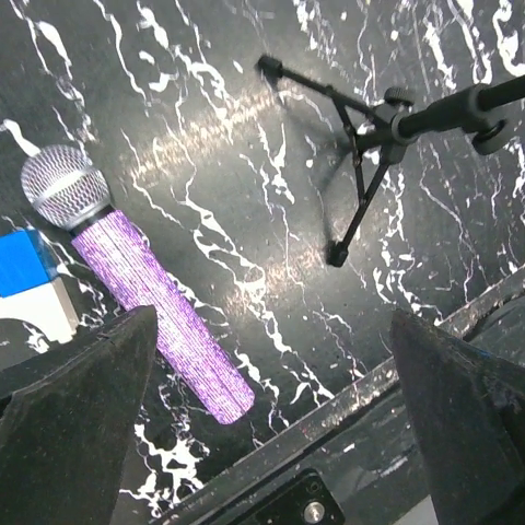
Q1. Which way should the gripper move sideways to back away from the sparkly purple microphone, left or right, from the camera's view?
A1. Right

Q2. Which of the blue block seen at (20,265) or the sparkly purple microphone leaves more empty space between itself and the bottom of the image?
A2. The sparkly purple microphone

